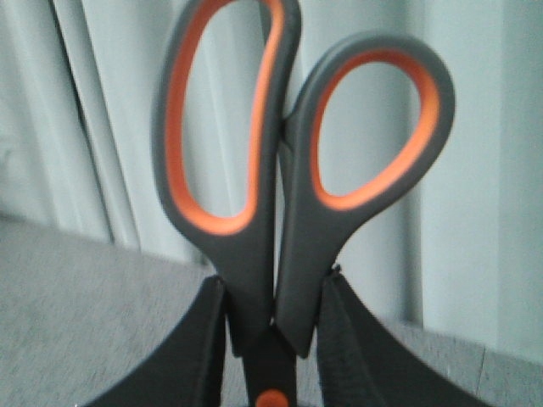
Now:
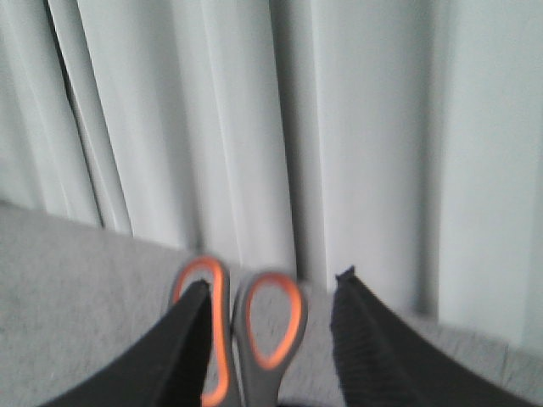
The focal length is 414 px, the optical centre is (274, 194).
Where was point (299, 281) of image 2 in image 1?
hidden
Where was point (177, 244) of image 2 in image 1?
[183, 258]
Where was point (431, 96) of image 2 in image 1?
[409, 123]
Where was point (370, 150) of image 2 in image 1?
[356, 173]
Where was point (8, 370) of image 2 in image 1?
[33, 379]
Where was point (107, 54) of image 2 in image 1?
[115, 86]
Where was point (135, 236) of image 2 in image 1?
[143, 250]
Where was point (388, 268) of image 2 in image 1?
[376, 279]
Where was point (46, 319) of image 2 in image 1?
[64, 331]
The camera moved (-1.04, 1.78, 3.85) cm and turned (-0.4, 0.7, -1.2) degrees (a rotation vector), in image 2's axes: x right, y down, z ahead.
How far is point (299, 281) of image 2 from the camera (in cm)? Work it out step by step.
In image 1: hidden, so can't triangulate
Estimated depth ≈ 48.0 cm
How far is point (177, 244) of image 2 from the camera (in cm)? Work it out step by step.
In image 1: (183, 258)
Lens distortion: small
With the camera's turn undone = (183, 258) rotated by (0.4, -0.7, 1.2) degrees = (176, 253)
Shift in y = 253 − 244 = 9 px, too small to triangulate
Estimated depth ≈ 56.5 cm
